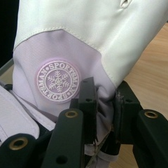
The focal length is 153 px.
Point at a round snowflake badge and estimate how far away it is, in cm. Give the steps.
Position in the image: (59, 82)
Edges: (48, 99), (67, 61)
Apparent size = √((67 - 48)² + (99 - 61)²) = 42 px
Physical size ≈ 2.8 cm
Depth = focal length · physical size / apparent size = 153 · 2.8 / 42 = 10.2 cm
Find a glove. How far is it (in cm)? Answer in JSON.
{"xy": [86, 36], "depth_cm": 9.3}
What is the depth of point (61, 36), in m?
0.092
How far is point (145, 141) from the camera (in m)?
0.063
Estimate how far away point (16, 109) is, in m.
0.098
